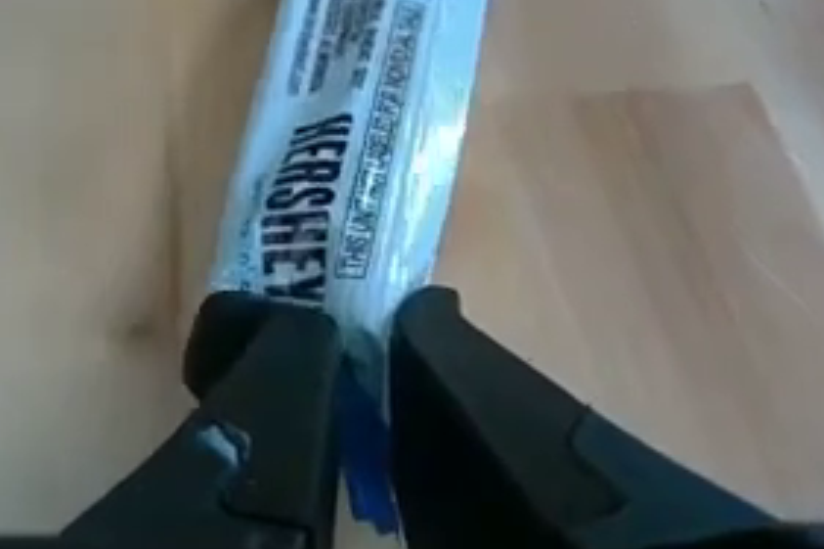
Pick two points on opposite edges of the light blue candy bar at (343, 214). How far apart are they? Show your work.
Actual size ≈ 2.6 cm
Opposite edges: (226, 193), (442, 233)
Size in pixels = √((442 - 226)² + (233 - 193)²) = 220 px
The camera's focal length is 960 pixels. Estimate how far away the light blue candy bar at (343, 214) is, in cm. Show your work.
Distance = focal length · actual size / size in pixels = 960 · 2.6 / 220 = 11.3 cm
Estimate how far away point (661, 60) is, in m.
0.146
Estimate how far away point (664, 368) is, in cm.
11.8
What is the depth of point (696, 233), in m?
0.129
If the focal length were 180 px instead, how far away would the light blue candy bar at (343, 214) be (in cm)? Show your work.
Distance = focal length · actual size / size in pixels = 180 · 2.6 / 220 = 2.1 cm
